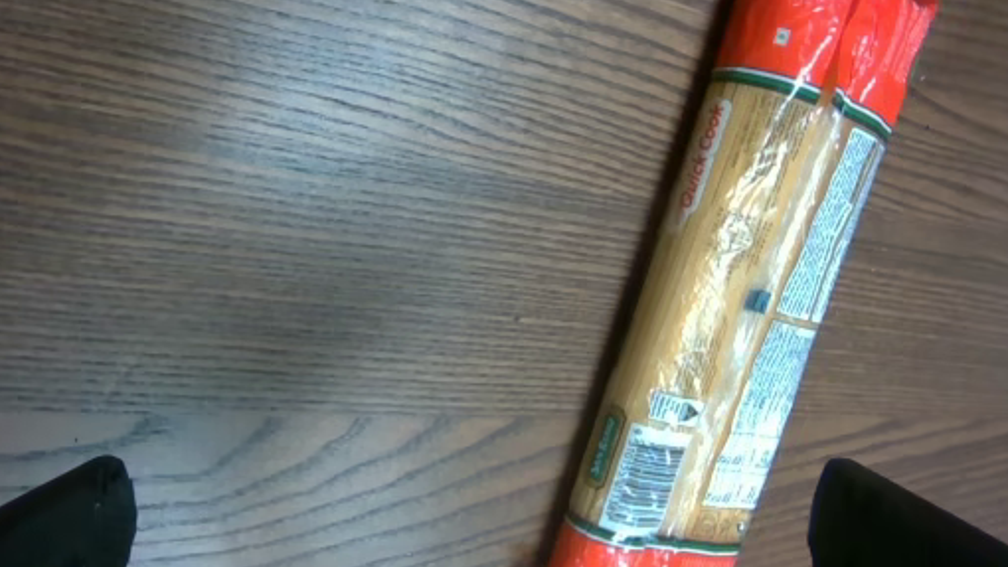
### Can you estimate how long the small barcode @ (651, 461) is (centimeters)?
About 4.2 centimeters.

